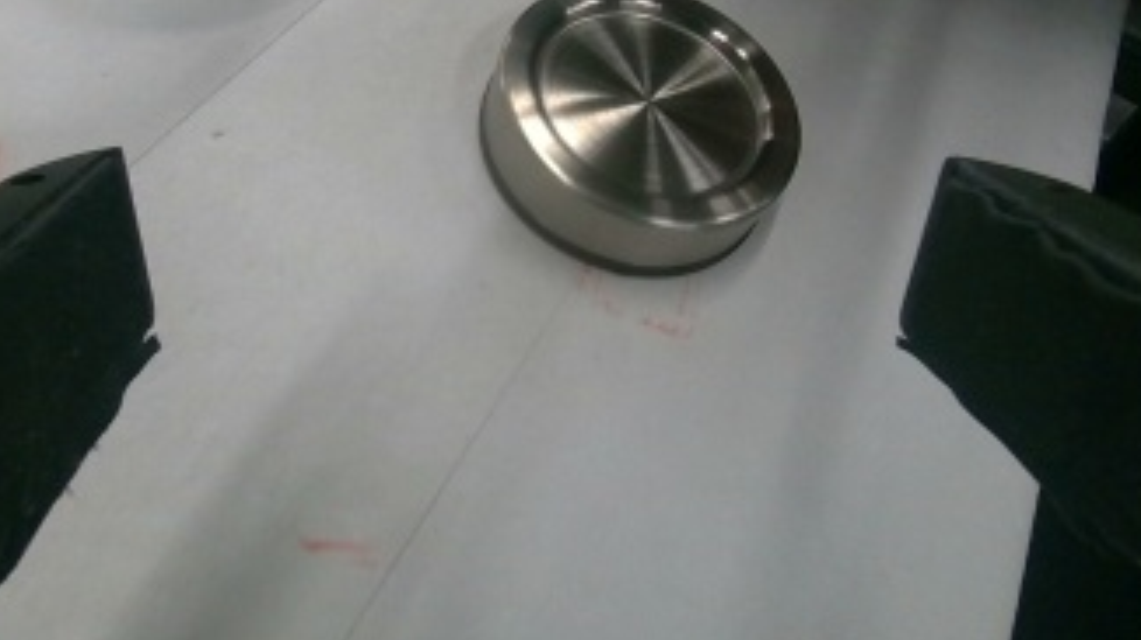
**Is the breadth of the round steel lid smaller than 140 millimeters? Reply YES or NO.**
YES

